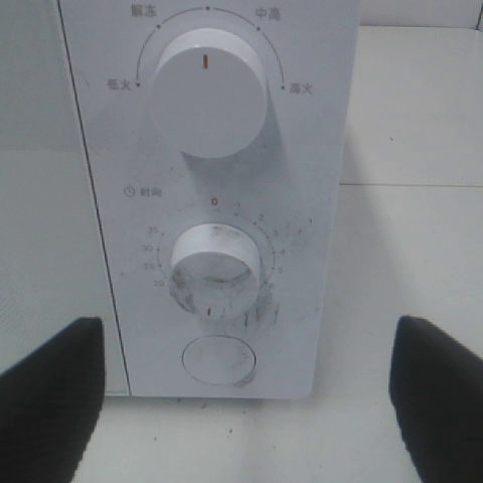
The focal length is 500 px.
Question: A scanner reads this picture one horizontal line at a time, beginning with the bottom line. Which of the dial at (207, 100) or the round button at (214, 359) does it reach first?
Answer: the round button

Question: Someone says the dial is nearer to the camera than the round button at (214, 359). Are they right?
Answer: yes

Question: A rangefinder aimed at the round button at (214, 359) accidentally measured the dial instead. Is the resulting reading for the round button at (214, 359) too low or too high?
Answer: too low

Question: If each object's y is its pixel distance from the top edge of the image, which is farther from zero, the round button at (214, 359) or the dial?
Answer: the round button

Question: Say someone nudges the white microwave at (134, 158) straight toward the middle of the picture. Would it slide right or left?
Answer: right

